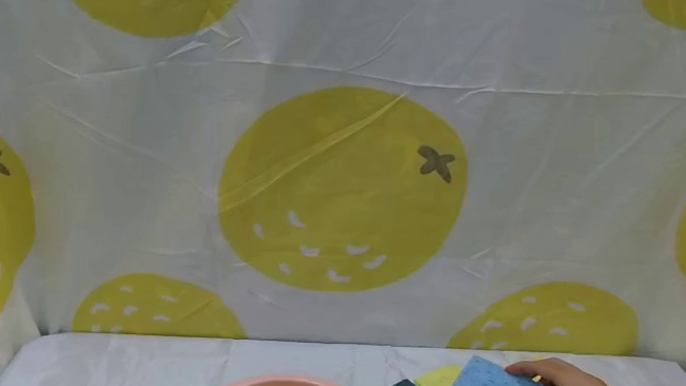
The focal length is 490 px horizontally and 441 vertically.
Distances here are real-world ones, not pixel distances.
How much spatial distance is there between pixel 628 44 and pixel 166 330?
0.74 meters

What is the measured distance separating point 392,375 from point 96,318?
47.9 cm

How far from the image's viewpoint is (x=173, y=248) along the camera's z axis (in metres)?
0.68

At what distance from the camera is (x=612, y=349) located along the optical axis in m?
0.78

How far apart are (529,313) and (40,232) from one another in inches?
28.88

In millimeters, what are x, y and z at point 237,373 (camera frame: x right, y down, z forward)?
(-155, 298, 690)

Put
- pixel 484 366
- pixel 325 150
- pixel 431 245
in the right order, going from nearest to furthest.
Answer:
pixel 484 366, pixel 325 150, pixel 431 245

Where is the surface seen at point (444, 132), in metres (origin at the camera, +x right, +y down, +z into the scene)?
(0.121, -0.079, 0.641)

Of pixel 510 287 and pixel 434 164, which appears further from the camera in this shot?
pixel 510 287

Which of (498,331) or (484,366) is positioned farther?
(498,331)

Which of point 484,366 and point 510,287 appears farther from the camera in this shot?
point 510,287

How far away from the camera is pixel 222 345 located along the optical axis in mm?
740

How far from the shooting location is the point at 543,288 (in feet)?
2.43

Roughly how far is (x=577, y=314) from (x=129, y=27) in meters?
0.74

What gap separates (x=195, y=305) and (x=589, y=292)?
0.58m

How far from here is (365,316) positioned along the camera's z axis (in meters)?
0.75

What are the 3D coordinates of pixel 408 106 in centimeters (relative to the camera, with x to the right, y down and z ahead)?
(7.6, -11.2, 63.1)

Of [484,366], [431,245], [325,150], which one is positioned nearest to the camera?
[484,366]

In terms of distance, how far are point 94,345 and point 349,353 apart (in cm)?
40.8

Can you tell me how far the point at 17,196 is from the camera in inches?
25.93

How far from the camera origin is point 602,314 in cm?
76.1

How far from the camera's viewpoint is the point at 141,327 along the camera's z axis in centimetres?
74.1

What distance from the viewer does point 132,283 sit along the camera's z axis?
705 mm
